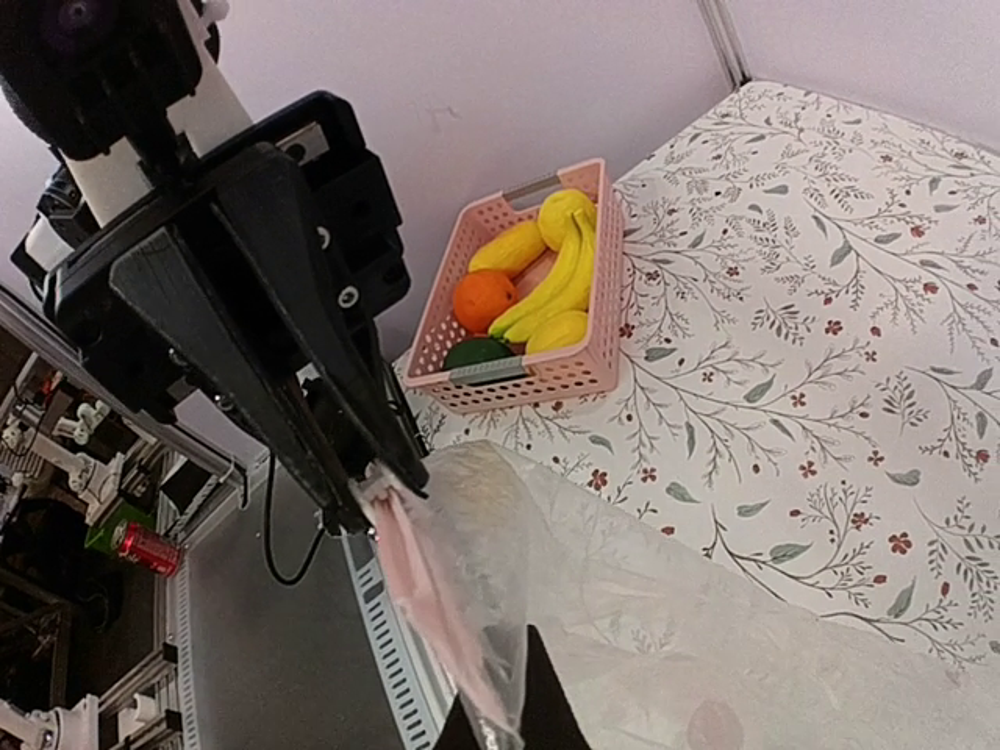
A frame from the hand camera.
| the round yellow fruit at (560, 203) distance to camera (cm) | 59.6 |
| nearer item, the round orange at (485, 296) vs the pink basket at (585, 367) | pink basket |
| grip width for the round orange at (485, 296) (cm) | 7.3 |
